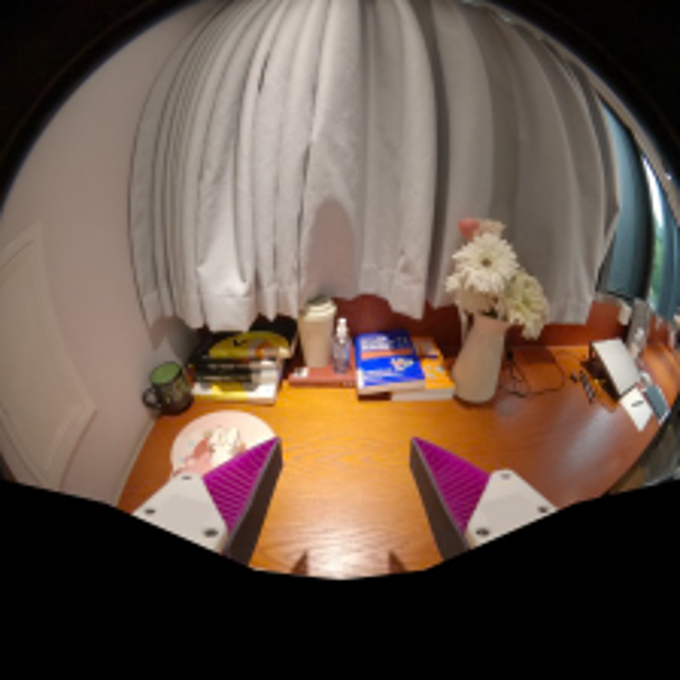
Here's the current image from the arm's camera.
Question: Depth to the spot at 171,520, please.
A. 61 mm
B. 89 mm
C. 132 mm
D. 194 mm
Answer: A

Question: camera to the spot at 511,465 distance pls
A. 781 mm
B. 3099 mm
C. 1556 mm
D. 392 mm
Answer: D

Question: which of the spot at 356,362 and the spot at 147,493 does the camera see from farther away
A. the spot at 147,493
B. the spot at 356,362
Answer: B

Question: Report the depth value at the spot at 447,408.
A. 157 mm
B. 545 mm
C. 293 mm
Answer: B

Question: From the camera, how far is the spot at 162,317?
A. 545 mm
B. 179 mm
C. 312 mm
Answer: A

